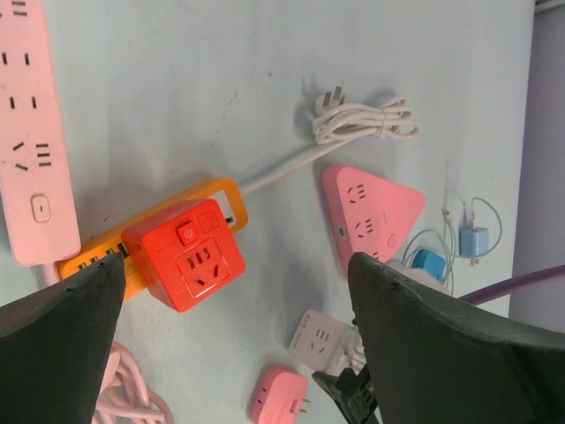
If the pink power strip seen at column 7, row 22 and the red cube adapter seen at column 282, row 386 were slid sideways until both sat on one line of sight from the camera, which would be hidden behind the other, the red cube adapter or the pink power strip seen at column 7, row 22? the red cube adapter
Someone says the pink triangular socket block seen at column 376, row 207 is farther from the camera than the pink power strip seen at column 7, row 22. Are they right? yes
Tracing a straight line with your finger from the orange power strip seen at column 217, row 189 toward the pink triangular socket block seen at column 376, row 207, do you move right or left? right
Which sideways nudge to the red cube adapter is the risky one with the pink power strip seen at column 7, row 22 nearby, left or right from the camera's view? left
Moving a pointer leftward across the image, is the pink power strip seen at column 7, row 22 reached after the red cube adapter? yes
